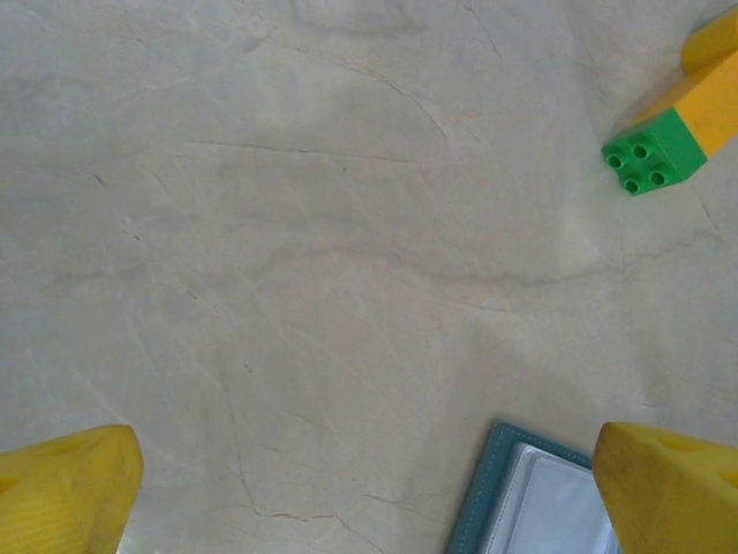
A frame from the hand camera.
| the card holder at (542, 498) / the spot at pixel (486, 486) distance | 1 inch. |
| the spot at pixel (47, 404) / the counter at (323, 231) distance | 5 inches. |
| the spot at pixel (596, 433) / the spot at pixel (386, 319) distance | 5 inches. |
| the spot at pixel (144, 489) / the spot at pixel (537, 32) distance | 11 inches. |
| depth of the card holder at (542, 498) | 8 inches. |
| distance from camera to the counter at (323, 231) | 8 inches. |
